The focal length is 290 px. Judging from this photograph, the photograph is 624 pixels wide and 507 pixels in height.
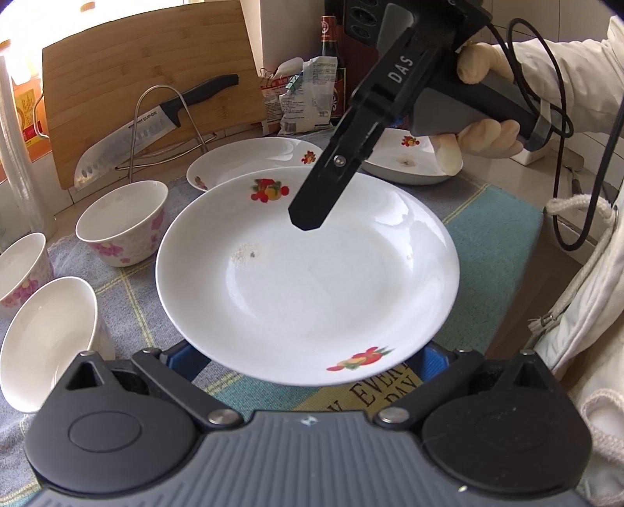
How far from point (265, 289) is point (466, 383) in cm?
12.4

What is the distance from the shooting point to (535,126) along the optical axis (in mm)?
144

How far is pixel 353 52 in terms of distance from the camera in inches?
19.33

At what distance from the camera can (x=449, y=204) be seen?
0.333 m

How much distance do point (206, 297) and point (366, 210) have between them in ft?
0.413

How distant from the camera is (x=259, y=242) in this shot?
20.1 cm

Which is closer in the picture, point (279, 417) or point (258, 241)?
point (279, 417)

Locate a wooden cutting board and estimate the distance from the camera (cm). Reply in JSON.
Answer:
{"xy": [148, 78], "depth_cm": 32.0}

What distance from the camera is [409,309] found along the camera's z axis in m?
0.146

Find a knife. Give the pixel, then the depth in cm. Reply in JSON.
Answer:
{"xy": [152, 129], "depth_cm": 34.4}

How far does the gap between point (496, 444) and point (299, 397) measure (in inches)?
5.54

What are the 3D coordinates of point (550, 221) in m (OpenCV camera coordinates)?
(0.390, -0.065, 0.348)

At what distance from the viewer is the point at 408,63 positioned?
100 mm

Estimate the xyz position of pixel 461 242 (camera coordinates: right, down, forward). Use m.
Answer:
(0.161, -0.020, 0.278)

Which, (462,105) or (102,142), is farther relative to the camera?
(102,142)

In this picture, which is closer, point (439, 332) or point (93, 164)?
point (439, 332)

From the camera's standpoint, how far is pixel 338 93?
514mm

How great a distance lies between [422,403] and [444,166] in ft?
0.500

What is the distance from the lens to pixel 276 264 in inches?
7.34
